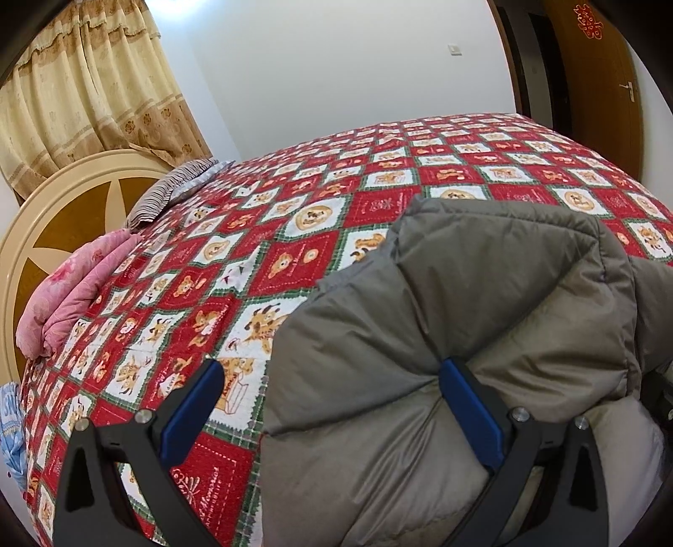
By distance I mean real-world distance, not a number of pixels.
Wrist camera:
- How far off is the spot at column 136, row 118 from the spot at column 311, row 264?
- 1.759 meters
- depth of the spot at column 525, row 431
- 0.051 meters
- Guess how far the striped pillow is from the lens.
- 1.025 meters
